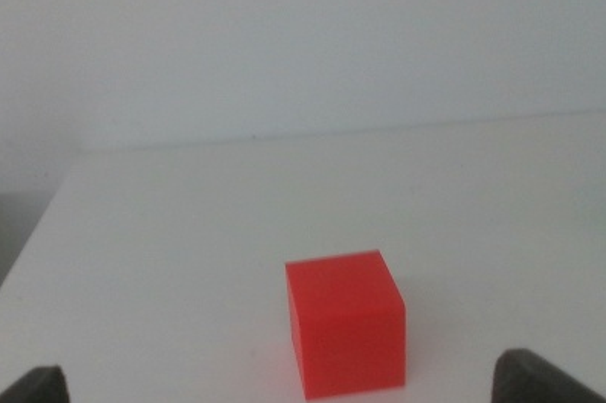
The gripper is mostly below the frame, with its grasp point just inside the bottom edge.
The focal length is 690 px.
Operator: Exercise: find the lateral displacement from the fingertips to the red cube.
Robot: Right: 1.3 inches.
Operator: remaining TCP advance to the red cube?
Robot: Around 7.3 inches.
